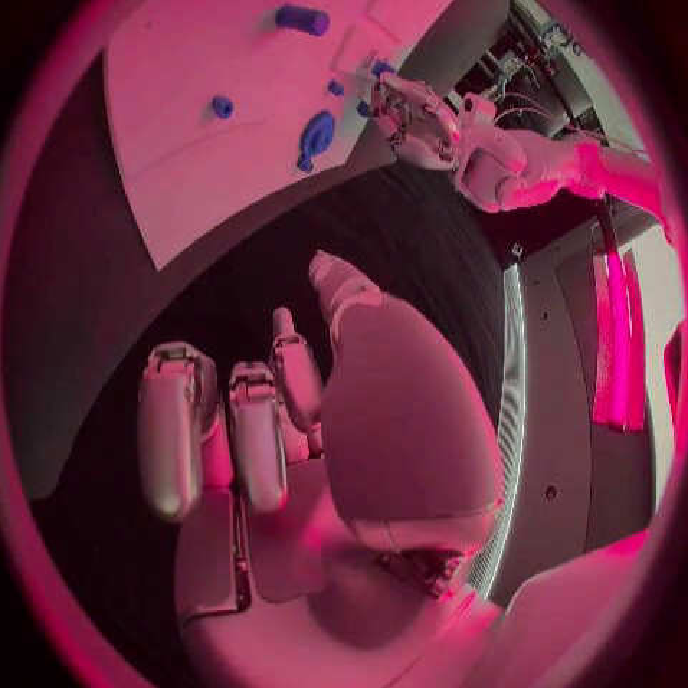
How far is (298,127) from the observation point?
0.18m

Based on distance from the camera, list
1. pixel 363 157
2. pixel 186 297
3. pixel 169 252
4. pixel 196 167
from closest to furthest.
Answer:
pixel 196 167, pixel 169 252, pixel 186 297, pixel 363 157

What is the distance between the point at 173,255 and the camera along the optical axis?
162mm

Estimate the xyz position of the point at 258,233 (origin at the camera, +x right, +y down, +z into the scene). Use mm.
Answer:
(-156, -162, 314)

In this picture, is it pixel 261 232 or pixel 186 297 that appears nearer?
pixel 186 297

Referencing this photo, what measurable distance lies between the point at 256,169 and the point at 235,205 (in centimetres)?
4.7

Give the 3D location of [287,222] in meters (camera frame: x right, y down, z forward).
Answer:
(-0.115, -0.200, 0.358)

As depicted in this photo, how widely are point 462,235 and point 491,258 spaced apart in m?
0.78

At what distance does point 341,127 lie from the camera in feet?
0.80

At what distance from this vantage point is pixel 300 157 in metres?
0.23

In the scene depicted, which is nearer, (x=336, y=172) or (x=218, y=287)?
(x=218, y=287)

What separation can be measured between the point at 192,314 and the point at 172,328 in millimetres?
36

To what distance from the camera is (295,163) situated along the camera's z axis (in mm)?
238

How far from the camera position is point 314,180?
34.4cm

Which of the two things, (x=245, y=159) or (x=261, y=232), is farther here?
(x=261, y=232)

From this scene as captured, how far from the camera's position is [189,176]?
4.54 inches

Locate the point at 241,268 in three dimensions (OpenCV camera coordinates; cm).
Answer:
(-17.3, -10.3, 29.2)

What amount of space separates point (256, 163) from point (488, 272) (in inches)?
86.22

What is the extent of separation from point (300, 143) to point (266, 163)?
0.182 feet

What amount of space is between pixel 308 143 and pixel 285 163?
4.0 cm

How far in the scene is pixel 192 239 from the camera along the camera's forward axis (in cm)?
17.6

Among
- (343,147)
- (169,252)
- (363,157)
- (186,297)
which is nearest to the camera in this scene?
(169,252)

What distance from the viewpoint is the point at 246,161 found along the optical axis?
0.16 meters
